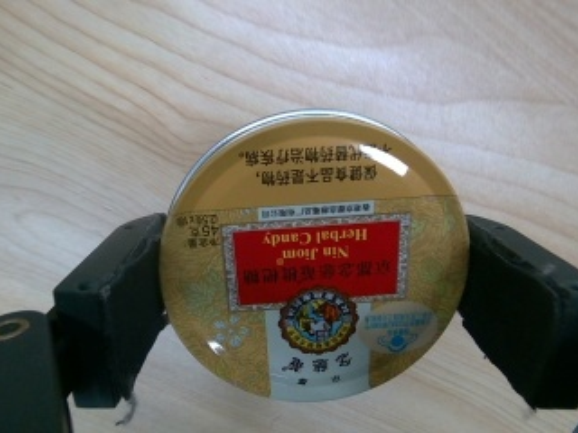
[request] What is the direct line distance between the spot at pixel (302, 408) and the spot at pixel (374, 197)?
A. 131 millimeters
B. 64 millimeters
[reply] A. 131 millimeters
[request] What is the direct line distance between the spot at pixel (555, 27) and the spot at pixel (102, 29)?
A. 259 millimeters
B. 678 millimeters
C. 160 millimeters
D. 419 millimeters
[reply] C. 160 millimeters
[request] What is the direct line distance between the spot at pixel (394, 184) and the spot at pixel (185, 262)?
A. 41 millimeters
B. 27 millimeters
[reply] A. 41 millimeters
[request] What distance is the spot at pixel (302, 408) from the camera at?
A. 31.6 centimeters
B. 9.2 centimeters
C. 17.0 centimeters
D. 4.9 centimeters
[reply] C. 17.0 centimeters
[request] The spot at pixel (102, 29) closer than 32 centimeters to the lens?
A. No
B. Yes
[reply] B. Yes
